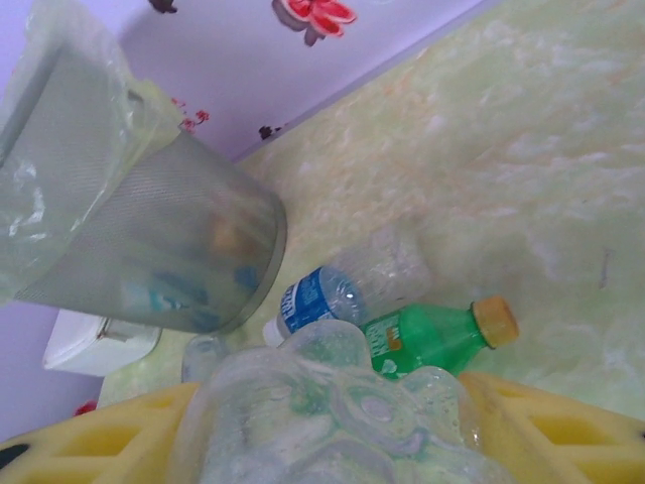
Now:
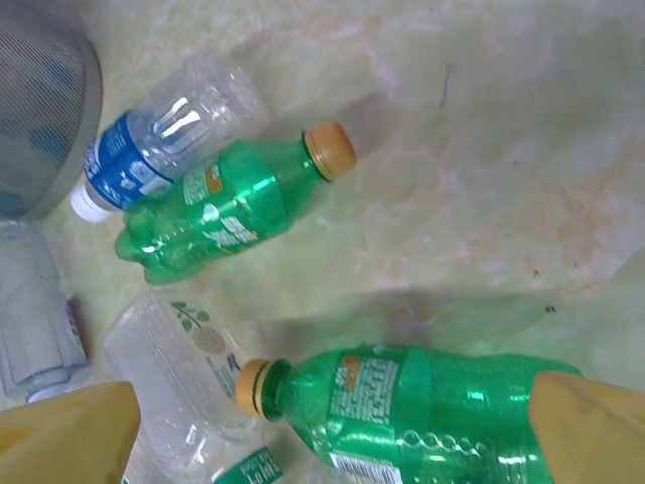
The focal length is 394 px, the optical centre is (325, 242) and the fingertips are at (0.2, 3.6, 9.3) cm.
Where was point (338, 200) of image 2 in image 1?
[498, 362]
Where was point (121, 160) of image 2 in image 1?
[312, 309]
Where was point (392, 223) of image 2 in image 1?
[554, 390]
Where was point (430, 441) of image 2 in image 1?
out of view
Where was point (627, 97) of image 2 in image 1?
out of view
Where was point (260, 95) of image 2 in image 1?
[424, 259]
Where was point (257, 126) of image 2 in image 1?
[423, 288]
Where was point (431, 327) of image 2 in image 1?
out of view
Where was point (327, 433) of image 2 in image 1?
out of view
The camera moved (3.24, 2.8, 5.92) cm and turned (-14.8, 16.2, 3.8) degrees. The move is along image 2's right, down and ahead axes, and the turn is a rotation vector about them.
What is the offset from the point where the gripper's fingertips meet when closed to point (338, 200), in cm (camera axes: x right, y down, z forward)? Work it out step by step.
In image 1: (498, 362)
Lens distortion: small
Without the rotation = (498, 362) rotated by (14.8, -16.2, -3.8) degrees = (376, 244)
Shift in y = 244 − 200 = 44 px
Pixels from centre = 244 − 242 = 2 px
Depth = (focal length × move down − pixels from centre × move ahead) / shift = (394 × 2.8 − 2 × 5.92) / 44 = (1103.2 − 11.84) / 44 = 1091.36 / 44 = 24.8 cm
Right of the camera = (x − centre x) × depth / focal length = (338 − 325) × 24.8 / 394 = 0.8 cm
Down from the camera = (y − centre y) × depth / focal length = (200 − 242) × 24.8 / 394 = -2.6 cm
From the fingertips = (right, down, depth) − fingertips = (0.8, -2.6, 24.8) − (0.2, 3.6, 9.3) = (0.6, -6.2, 15.5) cm
Between the fingers? no
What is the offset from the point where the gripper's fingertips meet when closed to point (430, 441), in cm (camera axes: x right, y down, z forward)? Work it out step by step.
In image 1: out of view, so can't triangulate
Estimated depth ≈ 15.2 cm
Right of the camera = (x − centre x) × depth / focal length = (430 − 325) × 15.2 / 394 = 4.1 cm
Down from the camera = (y − centre y) × depth / focal length = (441 − 242) × 15.2 / 394 = 7.7 cm
From the fingertips = (right, down, depth) − fingertips = (4.1, 7.7, 15.2) − (0.2, 3.6, 9.3) = (3.9, 4.1, 5.9) cm
Between the fingers? no
